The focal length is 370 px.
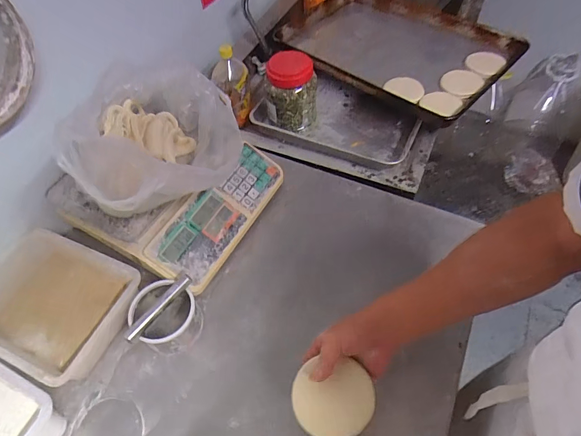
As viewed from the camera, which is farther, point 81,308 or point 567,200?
point 81,308

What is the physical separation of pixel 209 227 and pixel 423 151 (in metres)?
0.584

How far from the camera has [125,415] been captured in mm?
581

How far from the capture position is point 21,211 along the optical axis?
2.331 ft

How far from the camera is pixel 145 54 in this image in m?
1.073

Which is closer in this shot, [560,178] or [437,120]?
[437,120]

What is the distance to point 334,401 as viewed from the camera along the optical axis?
47.8 centimetres

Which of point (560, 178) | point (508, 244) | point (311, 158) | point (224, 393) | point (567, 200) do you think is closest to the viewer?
point (567, 200)

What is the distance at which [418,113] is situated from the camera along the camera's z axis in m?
0.999

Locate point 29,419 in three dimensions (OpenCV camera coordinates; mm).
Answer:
(-372, 285, 523)

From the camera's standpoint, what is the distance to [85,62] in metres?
1.104

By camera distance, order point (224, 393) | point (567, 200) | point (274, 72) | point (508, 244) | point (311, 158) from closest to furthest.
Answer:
point (567, 200), point (508, 244), point (224, 393), point (274, 72), point (311, 158)

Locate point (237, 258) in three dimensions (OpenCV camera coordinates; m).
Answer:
(-0.106, 0.080, 0.735)

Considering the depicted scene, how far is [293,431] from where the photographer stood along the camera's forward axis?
0.564 m

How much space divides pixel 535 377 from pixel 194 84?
65.3 centimetres

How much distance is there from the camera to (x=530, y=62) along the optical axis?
213.8 centimetres

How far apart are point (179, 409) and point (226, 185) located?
0.407 metres

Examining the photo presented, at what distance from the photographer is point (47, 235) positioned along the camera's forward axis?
714mm

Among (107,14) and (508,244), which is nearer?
(508,244)

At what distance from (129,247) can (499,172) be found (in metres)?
2.076

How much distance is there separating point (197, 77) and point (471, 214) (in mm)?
1748

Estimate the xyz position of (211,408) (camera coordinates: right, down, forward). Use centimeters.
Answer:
(-12.4, 29.8, 58.2)

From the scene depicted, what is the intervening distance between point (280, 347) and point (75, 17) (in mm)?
968
